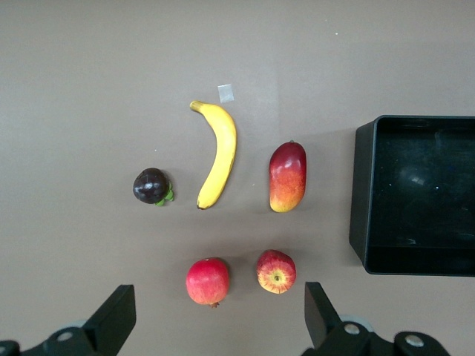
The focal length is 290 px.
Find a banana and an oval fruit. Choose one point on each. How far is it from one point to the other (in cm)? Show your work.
Banana: pixel (220, 120), depth: about 48.7 cm
Oval fruit: pixel (287, 165), depth: about 46.6 cm
Gap in the image plane: about 13.4 cm
Depth gap = 48.7 - 46.6 = 2.1 cm
Distance = sqrt(gap in the image plane^2 + depth gap^2) = sqrt(13.4^2 + 2.1^2) = 13.6 cm
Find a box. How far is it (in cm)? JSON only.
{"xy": [413, 222], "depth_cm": 52.7}
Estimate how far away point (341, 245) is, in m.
0.537
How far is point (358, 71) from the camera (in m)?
0.498
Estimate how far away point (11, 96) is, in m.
0.521
